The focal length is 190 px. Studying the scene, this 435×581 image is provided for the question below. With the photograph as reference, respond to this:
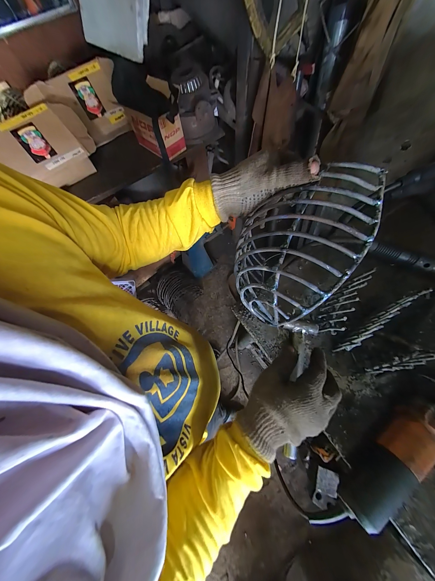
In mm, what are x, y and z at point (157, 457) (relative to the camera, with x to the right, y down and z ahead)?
(-50, 138, 161)

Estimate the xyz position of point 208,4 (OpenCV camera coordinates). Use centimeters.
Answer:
(-3.8, -124.9, 85.1)

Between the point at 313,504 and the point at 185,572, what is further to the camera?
the point at 313,504

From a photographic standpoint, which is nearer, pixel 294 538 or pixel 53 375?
pixel 53 375

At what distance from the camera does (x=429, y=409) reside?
12.24 inches

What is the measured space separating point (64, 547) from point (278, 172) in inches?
14.38

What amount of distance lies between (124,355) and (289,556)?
1.411 m

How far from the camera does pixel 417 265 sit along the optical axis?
1.324ft

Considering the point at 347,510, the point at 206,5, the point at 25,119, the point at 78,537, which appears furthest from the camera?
the point at 206,5

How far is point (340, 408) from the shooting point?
1.226 feet

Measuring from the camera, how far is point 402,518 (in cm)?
31.5

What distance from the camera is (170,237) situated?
0.316 meters

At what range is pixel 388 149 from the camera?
790 millimetres

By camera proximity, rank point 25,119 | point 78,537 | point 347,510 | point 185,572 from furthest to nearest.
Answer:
point 25,119
point 347,510
point 185,572
point 78,537

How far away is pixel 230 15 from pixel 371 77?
701 mm

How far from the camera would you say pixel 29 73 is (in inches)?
41.54

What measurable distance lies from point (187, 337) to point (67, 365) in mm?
201

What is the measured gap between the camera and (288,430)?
0.250 m

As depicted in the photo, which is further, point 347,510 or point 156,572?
point 347,510

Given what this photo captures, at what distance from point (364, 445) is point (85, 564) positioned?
412 mm

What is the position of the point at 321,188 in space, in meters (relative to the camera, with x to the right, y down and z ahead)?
(0.118, -0.116, 0.220)

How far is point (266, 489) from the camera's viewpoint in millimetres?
1028

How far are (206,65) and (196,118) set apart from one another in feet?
1.486
